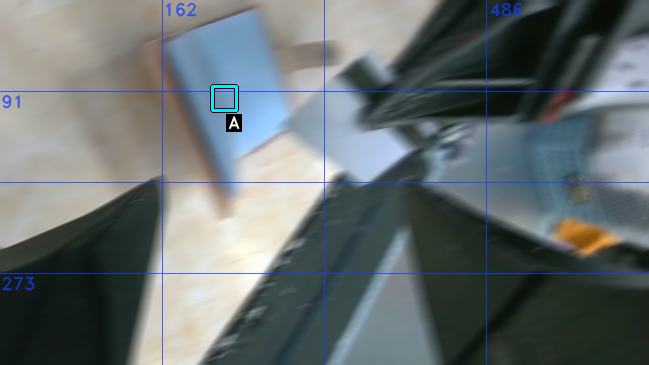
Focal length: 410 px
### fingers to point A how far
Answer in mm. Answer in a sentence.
Measured at the fingertips, my distance to point A is 158 mm.

